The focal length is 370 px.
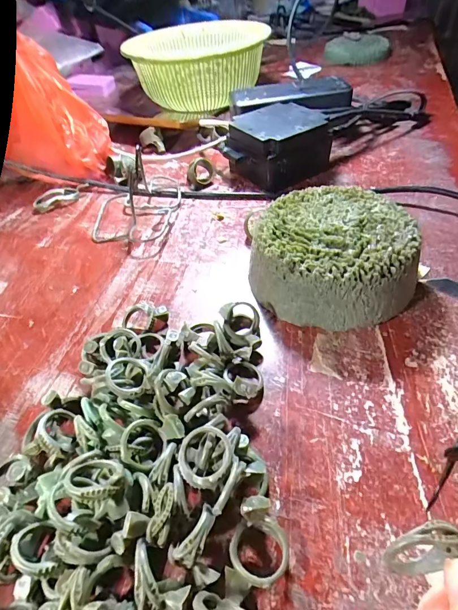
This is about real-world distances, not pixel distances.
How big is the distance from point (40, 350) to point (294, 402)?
6.44 inches

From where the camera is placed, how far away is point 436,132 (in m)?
0.417

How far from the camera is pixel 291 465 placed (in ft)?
0.569

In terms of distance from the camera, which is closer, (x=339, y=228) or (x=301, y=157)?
(x=339, y=228)

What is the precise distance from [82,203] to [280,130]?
8.08 inches

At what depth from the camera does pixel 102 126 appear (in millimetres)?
377

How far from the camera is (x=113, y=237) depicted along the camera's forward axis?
1.042 feet

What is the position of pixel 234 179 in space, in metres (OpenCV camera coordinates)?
(0.006, -0.128, 0.374)

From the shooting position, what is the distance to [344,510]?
15.8 centimetres

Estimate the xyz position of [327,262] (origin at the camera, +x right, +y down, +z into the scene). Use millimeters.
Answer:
(56, -24, 208)

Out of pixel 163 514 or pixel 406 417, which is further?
pixel 406 417

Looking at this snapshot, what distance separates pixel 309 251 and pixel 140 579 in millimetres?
173

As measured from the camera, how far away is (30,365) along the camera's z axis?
0.228 metres

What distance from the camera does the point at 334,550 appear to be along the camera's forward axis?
0.148m

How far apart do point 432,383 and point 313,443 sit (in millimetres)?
75

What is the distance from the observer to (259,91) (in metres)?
0.404

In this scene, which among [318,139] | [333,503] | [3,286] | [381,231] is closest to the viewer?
[333,503]

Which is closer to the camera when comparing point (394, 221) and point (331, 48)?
point (394, 221)

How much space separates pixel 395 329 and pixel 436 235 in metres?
0.110

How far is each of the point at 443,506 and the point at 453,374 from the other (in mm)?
72

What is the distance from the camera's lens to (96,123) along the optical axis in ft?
1.232

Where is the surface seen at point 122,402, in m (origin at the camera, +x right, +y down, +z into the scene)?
(-0.053, 0.048, 0.181)

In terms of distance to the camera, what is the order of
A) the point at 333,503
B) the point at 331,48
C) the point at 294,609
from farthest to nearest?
the point at 331,48 > the point at 333,503 > the point at 294,609
